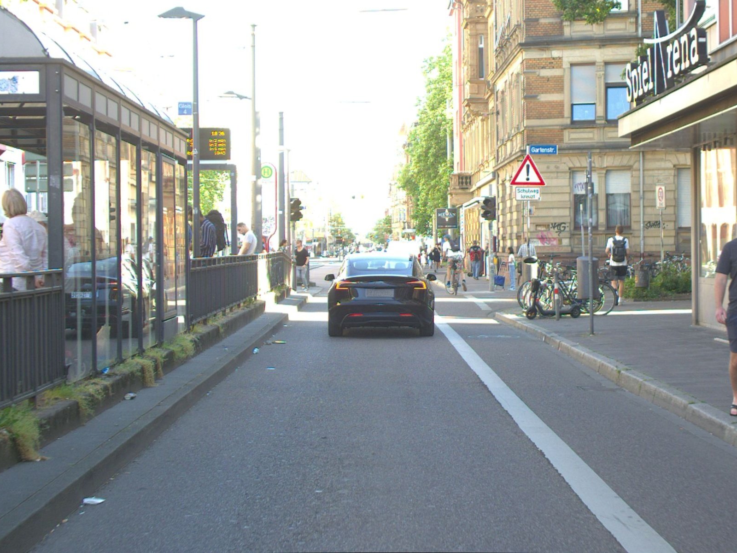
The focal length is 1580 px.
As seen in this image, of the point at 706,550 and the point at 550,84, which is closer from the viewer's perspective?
the point at 706,550

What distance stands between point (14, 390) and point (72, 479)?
3.06ft

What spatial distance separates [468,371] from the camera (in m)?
20.4

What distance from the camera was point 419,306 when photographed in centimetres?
2629

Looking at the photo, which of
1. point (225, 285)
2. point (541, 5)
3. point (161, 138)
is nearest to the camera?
point (161, 138)

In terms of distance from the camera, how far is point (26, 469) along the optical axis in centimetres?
971

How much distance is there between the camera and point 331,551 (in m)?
8.12

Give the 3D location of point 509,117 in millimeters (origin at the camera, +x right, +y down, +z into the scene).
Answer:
(6182, -6953, 69257)

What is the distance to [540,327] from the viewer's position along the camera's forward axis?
29627 millimetres

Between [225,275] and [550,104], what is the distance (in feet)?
109

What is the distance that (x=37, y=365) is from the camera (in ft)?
35.4

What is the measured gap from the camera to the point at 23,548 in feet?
24.8

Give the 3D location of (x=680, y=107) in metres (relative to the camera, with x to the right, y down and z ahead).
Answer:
(4.44, -2.39, 22.39)

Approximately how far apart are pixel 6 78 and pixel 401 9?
36951 mm

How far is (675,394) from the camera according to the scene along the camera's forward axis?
1581 centimetres

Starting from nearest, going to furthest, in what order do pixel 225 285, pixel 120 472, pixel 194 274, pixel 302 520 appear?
1. pixel 302 520
2. pixel 120 472
3. pixel 194 274
4. pixel 225 285

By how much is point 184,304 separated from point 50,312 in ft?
22.4

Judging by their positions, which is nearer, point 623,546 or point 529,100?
point 623,546

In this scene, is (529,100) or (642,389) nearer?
(642,389)

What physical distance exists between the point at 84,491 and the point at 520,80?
5428 centimetres

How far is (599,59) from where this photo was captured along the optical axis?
54.6 metres

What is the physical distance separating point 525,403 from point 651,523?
719cm

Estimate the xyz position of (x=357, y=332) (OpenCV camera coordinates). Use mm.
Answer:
(-198, 1027, 28851)
